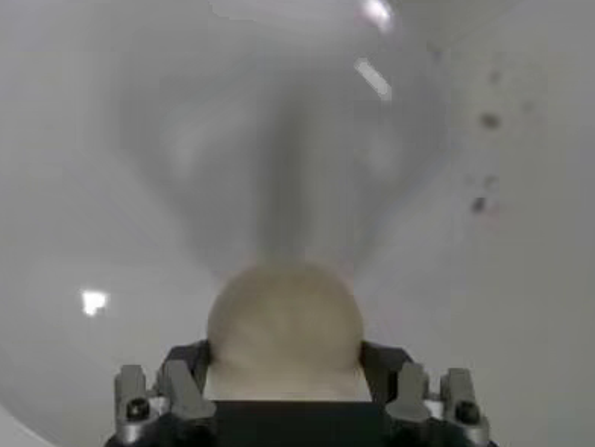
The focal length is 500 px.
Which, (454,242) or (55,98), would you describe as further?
(454,242)

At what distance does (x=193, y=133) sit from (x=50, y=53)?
88mm

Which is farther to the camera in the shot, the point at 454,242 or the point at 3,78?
the point at 454,242

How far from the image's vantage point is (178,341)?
0.982ft

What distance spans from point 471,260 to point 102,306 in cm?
24.0

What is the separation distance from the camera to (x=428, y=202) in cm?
32.5

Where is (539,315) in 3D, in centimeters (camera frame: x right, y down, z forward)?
(16.9, 6.5, 35.8)

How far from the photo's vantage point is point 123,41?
276 mm

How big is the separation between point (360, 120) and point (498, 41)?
0.362 feet

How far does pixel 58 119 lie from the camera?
0.272 metres

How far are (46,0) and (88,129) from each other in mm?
69

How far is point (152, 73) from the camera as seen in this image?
0.283 meters

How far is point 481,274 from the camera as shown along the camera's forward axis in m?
0.345

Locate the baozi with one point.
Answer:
(286,323)

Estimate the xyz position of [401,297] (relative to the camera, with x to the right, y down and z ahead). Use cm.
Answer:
(6.7, 4.8, 33.0)

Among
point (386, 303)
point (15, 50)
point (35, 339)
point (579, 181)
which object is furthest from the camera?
point (579, 181)

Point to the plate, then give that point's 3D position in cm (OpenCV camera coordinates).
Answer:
(61, 228), at (-13.7, 0.3, 27.8)

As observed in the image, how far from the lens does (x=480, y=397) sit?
353mm

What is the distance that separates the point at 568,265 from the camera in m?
0.360
